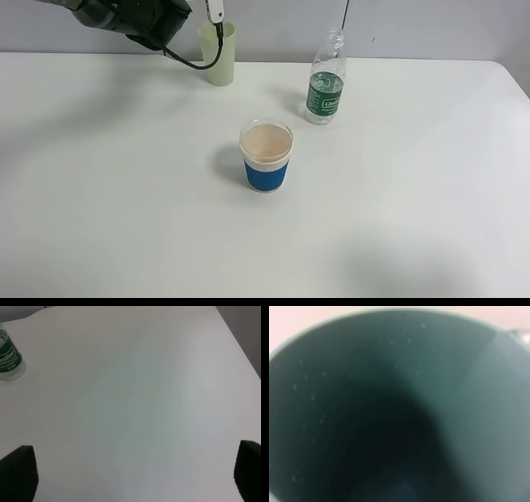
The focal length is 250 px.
Determine if the bottle seen at (9, 359) is positioned left of the end effector. Answer yes or no.
Answer:
yes
How far is the bottle seen at (9, 359) from me, looking through this camera? Roughly is fine.
Answer:
38cm
